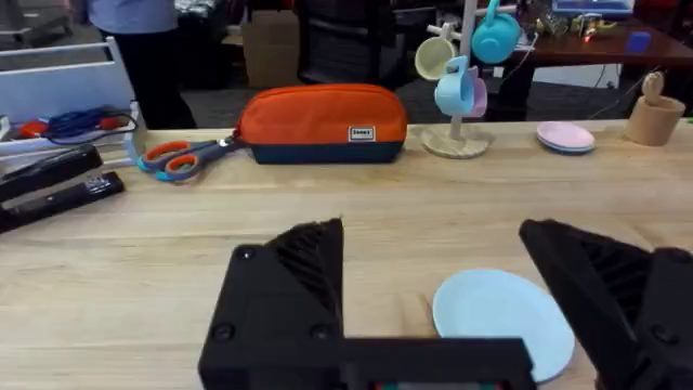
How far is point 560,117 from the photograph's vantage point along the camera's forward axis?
2.62 m

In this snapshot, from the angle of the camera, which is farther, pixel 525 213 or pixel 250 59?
pixel 250 59

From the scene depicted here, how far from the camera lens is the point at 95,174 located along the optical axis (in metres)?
0.50

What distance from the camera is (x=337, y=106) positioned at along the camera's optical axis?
53.4 centimetres

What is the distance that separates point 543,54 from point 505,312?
49.05 inches

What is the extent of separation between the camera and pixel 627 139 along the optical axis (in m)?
0.61

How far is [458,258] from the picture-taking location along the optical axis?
411 millimetres

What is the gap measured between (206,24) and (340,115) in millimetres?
2898

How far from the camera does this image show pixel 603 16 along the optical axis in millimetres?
1514

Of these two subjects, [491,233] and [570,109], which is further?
[570,109]

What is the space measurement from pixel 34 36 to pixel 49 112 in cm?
518.7

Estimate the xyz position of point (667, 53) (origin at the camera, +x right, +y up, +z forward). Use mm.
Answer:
(1044, 468, 1270)

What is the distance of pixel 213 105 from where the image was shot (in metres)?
2.89

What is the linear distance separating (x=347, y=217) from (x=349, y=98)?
0.558ft

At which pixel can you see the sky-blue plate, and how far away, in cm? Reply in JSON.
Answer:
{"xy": [504, 323], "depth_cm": 34.1}

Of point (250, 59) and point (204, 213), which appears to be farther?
point (250, 59)

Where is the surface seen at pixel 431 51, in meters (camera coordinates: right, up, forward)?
(0.121, 0.203, 0.542)

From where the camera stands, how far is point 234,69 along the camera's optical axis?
351.1 cm
